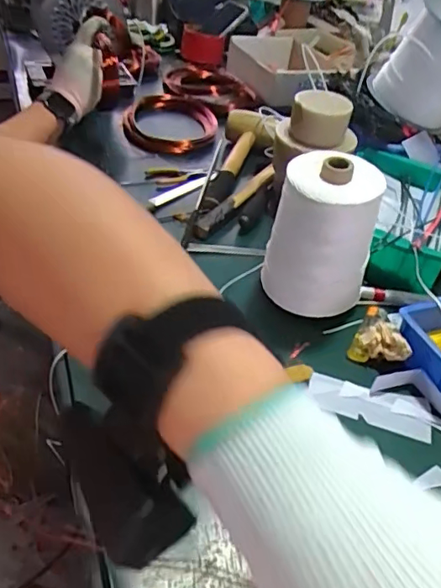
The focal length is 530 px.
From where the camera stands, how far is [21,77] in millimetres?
1088

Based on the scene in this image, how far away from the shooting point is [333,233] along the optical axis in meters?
0.54

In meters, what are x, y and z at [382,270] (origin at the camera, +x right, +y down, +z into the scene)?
(0.202, -0.030, 0.663)

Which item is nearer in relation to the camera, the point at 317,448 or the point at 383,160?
the point at 317,448

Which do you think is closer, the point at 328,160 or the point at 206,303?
the point at 206,303

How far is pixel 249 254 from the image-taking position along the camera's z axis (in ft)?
2.32

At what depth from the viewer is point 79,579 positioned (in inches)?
37.28

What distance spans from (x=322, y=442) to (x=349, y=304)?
0.47 metres

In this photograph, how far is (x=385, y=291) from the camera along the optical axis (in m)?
0.65

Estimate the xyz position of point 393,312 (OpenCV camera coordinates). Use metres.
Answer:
(0.212, 0.023, 0.651)

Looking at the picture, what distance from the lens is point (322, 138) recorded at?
725mm

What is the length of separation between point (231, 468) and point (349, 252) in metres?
0.42

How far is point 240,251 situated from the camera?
28.00 inches

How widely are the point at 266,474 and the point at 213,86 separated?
103.8 cm

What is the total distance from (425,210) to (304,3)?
830 mm

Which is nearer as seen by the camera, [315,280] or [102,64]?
[315,280]

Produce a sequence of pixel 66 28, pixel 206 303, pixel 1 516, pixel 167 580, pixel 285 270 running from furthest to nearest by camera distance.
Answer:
pixel 1 516 > pixel 66 28 > pixel 285 270 > pixel 167 580 > pixel 206 303

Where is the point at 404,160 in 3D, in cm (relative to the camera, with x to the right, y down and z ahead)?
(27.6, -20.0, 80.1)

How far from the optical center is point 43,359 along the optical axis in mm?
1483

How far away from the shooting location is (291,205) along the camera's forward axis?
55.9 centimetres

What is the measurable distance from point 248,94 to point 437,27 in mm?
417

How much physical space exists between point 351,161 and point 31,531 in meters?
0.90

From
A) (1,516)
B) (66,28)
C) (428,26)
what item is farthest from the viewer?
(1,516)
